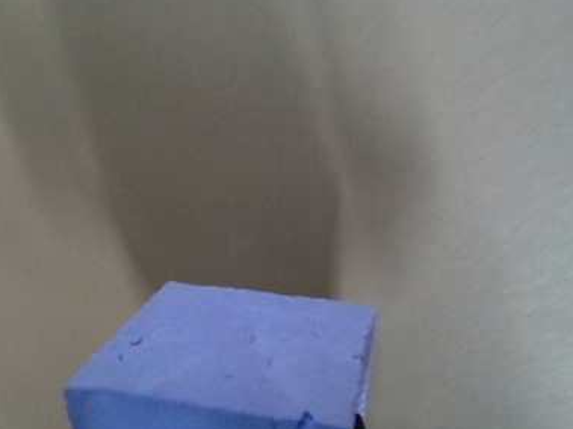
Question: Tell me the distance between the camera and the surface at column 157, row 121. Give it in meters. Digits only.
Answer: 0.205

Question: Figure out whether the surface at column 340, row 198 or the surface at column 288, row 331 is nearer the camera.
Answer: surface at column 288, row 331

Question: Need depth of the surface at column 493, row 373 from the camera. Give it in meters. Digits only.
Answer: 0.200

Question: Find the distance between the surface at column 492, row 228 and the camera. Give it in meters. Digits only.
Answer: 0.188

